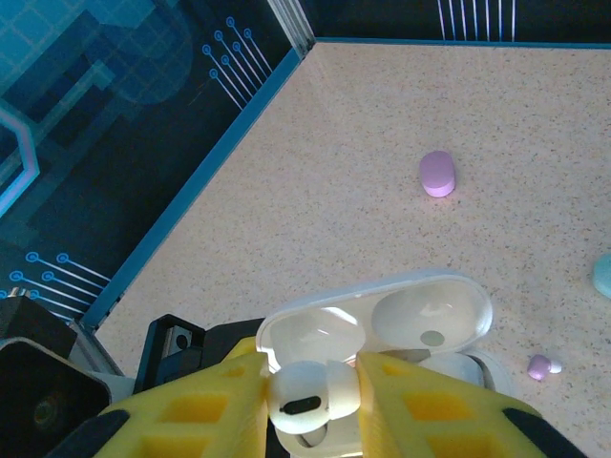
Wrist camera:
Operator: is the purple earbud at (541, 366) left of the jaws
Robot: no
Operator: Distance of the purple earbud at (541, 366) from the lens?
Robot: 327 mm or so.
Operator: Distance between end-effector fingertips and the case at (382, 320)?
Robot: roughly 22 mm
Operator: how far is the white earbud at (310, 399) away from the gripper tips
Robot: That's about 13 mm.
